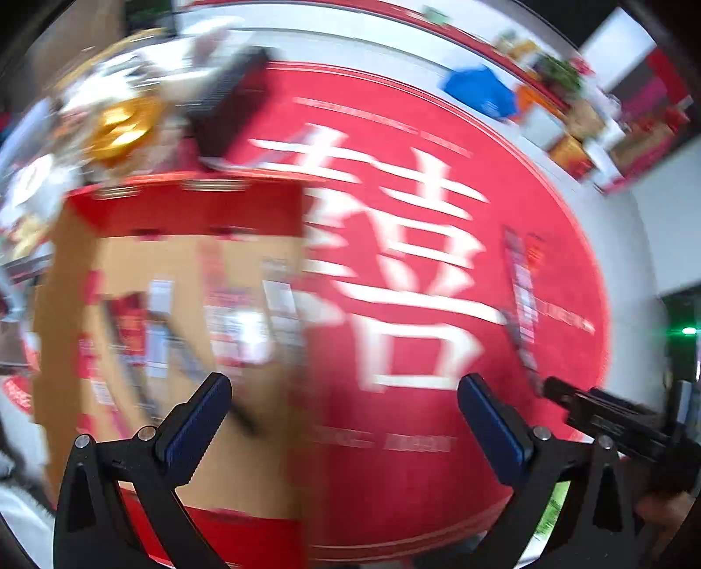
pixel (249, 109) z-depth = 25cm
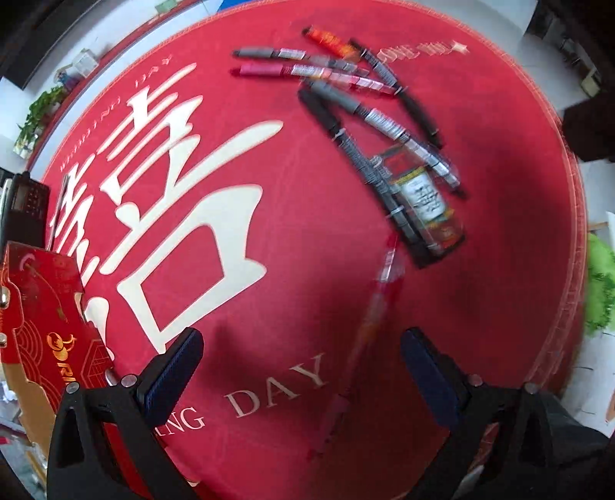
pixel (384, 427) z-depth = 11cm
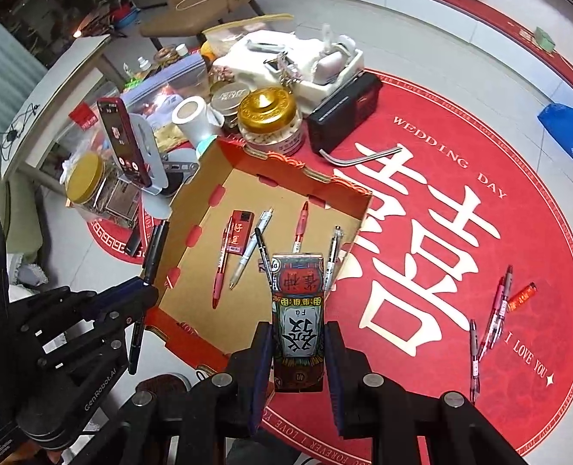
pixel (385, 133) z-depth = 43cm
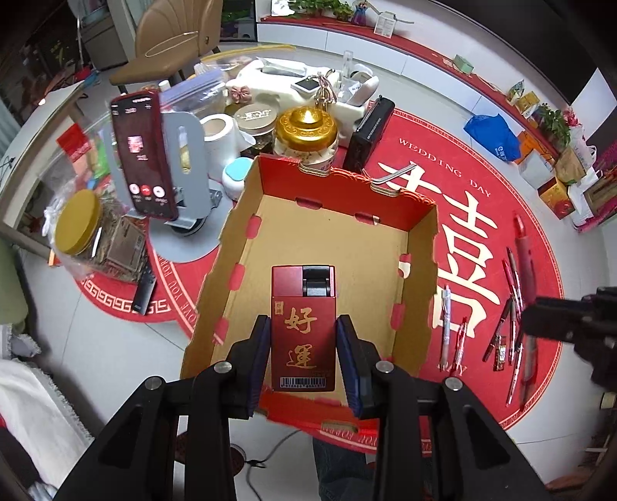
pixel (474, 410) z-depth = 5cm
